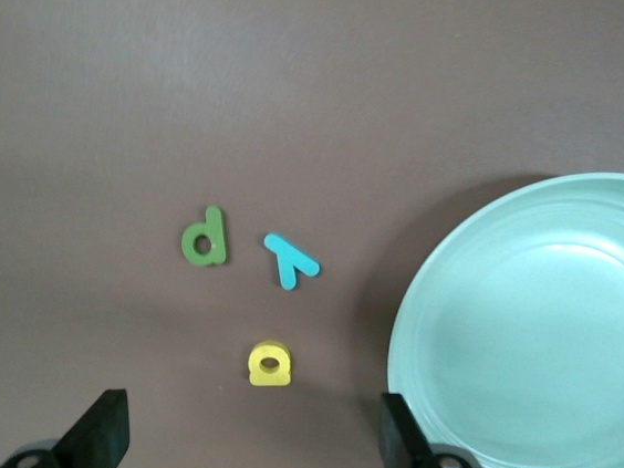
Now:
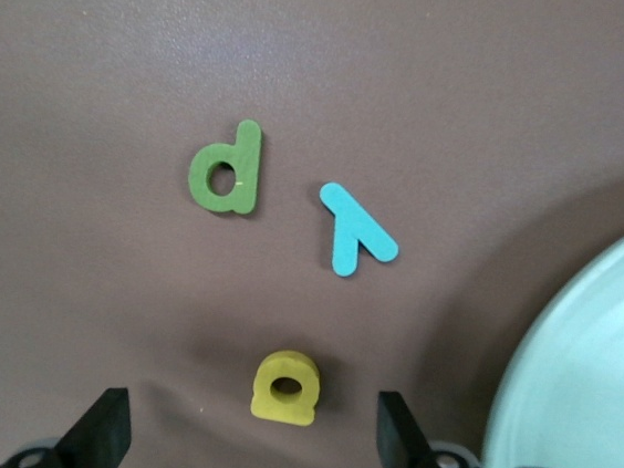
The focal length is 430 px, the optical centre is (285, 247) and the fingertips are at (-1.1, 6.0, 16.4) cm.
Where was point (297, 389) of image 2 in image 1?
[276, 363]
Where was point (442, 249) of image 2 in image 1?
[348, 260]
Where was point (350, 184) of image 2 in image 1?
[282, 231]
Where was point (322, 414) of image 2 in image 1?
[296, 375]
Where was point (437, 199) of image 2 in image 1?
[340, 230]
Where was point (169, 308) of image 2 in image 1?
[185, 327]
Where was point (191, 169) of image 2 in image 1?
[183, 243]
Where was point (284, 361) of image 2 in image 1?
[264, 347]
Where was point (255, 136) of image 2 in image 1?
[217, 215]
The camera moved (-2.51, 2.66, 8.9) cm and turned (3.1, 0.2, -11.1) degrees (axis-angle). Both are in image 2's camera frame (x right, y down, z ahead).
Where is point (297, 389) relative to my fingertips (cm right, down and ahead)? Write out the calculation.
Same point in image 1: (276, 363)
Lens distortion: small
Corrected for the turn = (276, 363) rotated by (-3.1, -0.2, 11.1) degrees = (250, 384)
Shift in x = 250 - 297 = -47 px
Pixels from centre = 250 - 285 = -35 px
Depth = (focal length * move right - pixels from centre * move ahead) / shift = (430 * (-2.51) - (-35) * 8.9) / (-47) = (-1079.3 - (-311.5)) / (-47) = -767.8 / (-47) = 16.3 cm
Right of the camera = (x - centre x) * depth / focal length = (297 - 285) * 16.3 / 430 = 0.5 cm
Down from the camera = (y - centre y) * depth / focal length = (389 - 247) * 16.3 / 430 = 5.4 cm
From the fingertips = (right, down, depth) - fingertips = (0.5, 5.4, 16.3) - (-1.1, 6.0, 16.4) = (1.6, -0.6, -0.1) cm
Would the fingertips close on that exact spot? yes
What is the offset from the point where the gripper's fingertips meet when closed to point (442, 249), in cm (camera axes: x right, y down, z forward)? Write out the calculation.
Same point in image 1: (348, 260)
Lens distortion: small
Corrected for the turn = (348, 260) rotated by (-3.1, -0.2, 11.1) degrees = (341, 295)
Shift in x = 341 - 442 = -101 px
Pixels from centre = 341 - 285 = 56 px
Depth = (focal length * move right - pixels from centre * move ahead) / shift = (430 * (-2.51) - 56 * 8.9) / (-101) = (-1079.3 - 498.4) / (-101) = -1577.7 / (-101) = 15.6 cm
Right of the camera = (x - centre x) * depth / focal length = (442 - 285) * 15.6 / 430 = 5.7 cm
Down from the camera = (y - centre y) * depth / focal length = (249 - 247) * 15.6 / 430 = 0.1 cm
From the fingertips = (right, down, depth) - fingertips = (5.7, 0.1, 15.6) - (-1.1, 6.0, 16.4) = (6.8, -5.9, -0.8) cm
Would the fingertips close on that exact spot? no
